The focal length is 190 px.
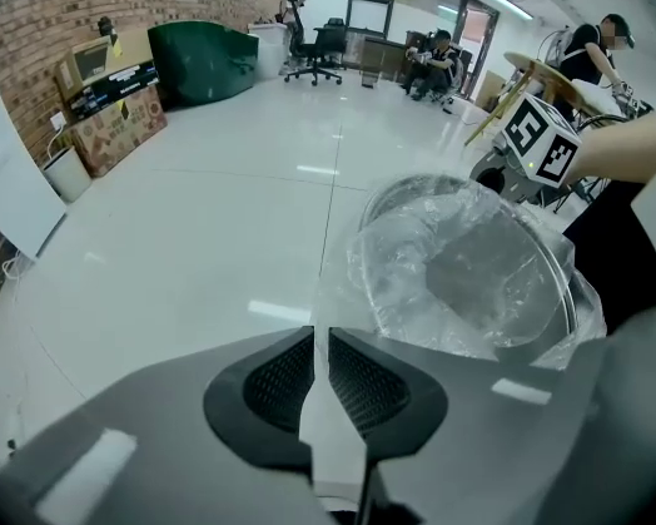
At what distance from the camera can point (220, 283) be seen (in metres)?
0.398

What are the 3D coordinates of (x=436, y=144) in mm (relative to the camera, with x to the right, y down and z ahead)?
(699, -724, 969)

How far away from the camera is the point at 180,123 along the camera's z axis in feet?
2.738

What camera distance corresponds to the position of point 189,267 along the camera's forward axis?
1.324ft

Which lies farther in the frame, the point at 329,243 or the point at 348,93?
the point at 348,93

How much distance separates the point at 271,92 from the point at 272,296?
1861 mm

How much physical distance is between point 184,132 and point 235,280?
41.92 inches

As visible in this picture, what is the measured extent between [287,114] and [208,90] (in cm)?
80.5

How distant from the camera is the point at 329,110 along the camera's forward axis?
1.055 metres

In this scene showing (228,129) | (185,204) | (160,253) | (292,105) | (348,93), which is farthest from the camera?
(348,93)

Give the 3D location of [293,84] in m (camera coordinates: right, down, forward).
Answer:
(-0.358, -1.912, 1.498)

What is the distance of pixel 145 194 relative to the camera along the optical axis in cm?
50.1

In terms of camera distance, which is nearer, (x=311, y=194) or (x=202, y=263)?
(x=202, y=263)

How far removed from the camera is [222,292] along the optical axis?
38.8 centimetres

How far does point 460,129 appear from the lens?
4.352 feet

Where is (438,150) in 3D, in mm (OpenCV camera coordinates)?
(669, -642, 918)

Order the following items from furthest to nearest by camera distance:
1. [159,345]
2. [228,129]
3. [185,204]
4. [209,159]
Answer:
[228,129]
[209,159]
[185,204]
[159,345]

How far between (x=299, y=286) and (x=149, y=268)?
1.326 feet

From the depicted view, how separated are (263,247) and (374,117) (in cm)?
126.7

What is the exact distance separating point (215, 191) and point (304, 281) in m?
0.440

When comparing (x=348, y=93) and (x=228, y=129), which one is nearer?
(x=228, y=129)

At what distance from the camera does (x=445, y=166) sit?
82.1cm

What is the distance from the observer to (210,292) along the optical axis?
38.4 cm
